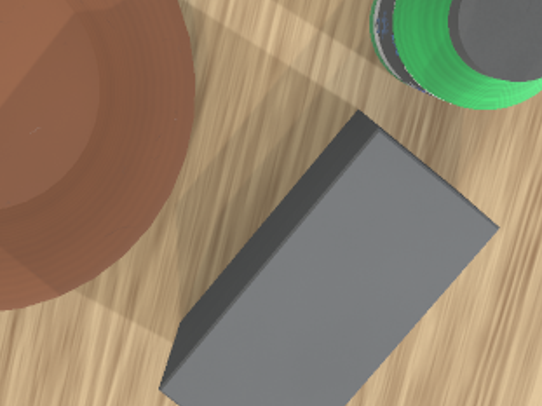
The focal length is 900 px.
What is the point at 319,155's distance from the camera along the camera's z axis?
1.090ft

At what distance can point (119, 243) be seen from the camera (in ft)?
1.073

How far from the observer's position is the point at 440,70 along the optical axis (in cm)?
24.3

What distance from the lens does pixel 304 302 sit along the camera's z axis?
277 millimetres
